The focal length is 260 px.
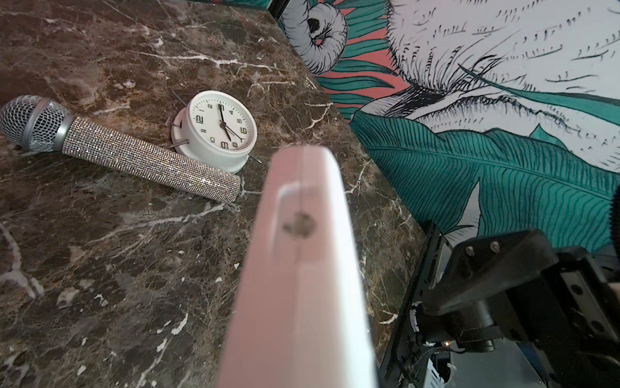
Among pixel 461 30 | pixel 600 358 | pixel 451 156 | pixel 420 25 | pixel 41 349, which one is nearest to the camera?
pixel 600 358

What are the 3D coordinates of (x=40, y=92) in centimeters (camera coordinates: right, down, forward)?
(-30.5, -10.8, 28.9)

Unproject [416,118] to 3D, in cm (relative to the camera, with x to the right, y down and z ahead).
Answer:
(27.4, -18.4, 66.3)

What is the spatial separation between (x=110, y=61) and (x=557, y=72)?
77.1 cm

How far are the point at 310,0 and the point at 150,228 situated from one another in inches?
27.04

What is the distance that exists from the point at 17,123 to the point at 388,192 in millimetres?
644

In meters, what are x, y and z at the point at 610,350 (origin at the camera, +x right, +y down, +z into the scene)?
(0.167, 0.081, 0.153)

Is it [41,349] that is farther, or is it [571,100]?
[571,100]

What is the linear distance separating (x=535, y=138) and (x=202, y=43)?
70.6cm

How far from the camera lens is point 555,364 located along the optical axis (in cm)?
18.4

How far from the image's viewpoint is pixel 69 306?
0.243m

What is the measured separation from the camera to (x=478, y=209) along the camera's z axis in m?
0.671

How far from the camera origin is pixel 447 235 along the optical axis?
29.25 inches

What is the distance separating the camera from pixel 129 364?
0.254m

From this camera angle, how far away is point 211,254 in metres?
0.337

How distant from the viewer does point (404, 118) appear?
680 millimetres

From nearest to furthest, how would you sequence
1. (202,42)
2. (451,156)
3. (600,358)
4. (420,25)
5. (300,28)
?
(600,358) < (202,42) < (420,25) < (451,156) < (300,28)

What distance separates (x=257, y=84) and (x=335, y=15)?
328 millimetres

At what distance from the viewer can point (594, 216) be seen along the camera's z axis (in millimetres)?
555

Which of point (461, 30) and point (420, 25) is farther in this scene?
point (420, 25)

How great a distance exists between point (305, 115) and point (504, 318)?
1.606 ft

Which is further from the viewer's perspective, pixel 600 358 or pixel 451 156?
pixel 451 156

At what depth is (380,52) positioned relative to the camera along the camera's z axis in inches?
25.51
